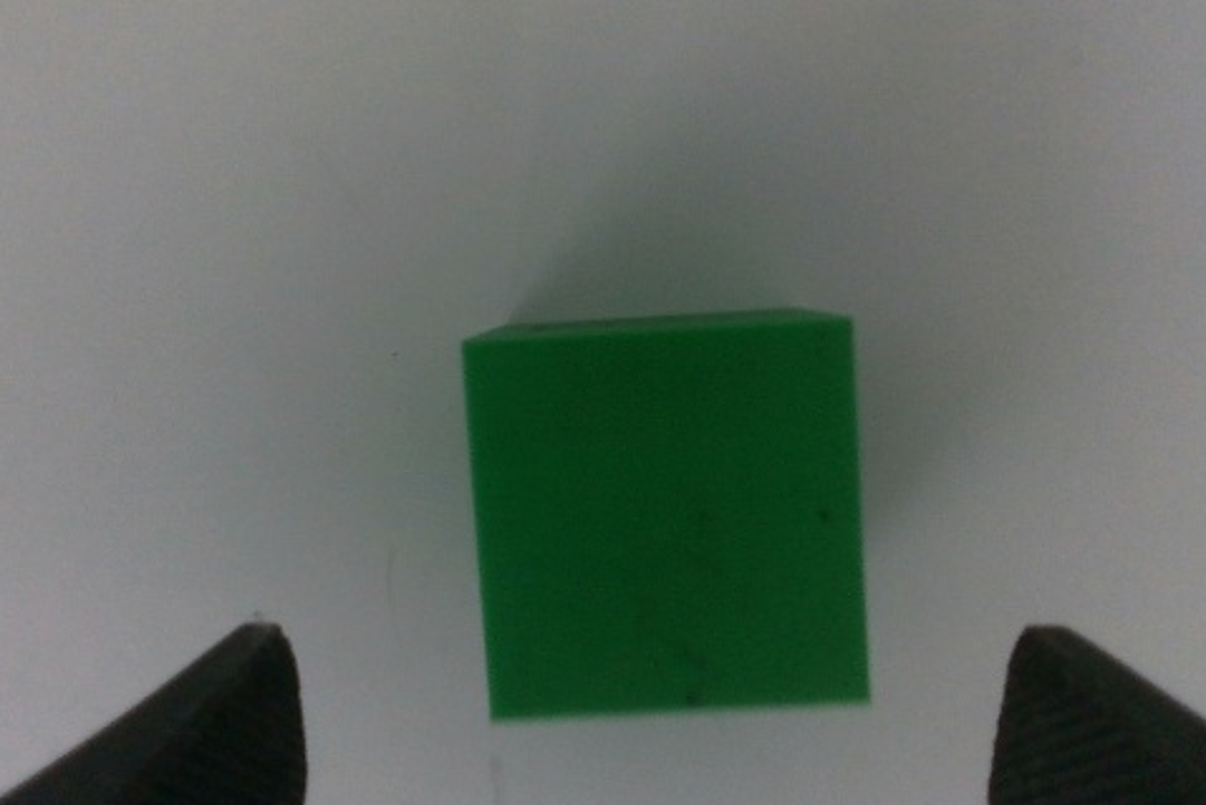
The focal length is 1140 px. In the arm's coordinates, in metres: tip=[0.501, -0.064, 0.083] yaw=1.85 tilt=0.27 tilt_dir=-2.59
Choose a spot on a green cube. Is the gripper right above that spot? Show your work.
Green cube: at (667, 518)
Spot straight below the gripper: (654, 634)
Gap right in the image ≈ 0.001 m
Gap up in the image ≈ 0.015 m
Image right, in the arm's axes = (cos(yaw), sin(yaw)) = (cos(1.85), sin(1.85)) = (-0.276, 0.961)
Image up, in the arm's axes = (-sin(yaw), cos(yaw)) = (-0.961, -0.276)
Move = gap right · image right + gap up · image up = 0.001 · (-0.276, 0.961) + 0.015 · (-0.961, -0.276) = (-0.015, -0.003) m
New position = tip + move = (0.501, -0.064) + (-0.015, -0.003) = (0.486, -0.067) m
Length of the move = √((-0.015)² + (-0.003)²) = 0.015 m
Lined up (within 0.02 m)? 0.015 < 0.02, so yes
